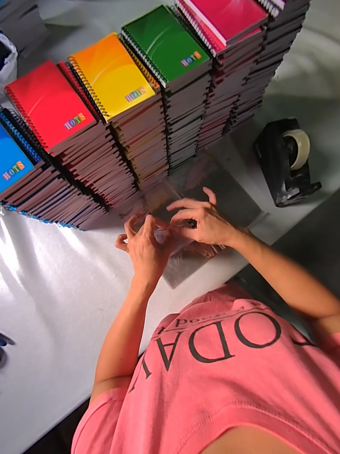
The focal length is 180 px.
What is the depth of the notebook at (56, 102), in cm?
25.9
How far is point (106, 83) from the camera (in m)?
0.264
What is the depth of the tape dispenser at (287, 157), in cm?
46.7
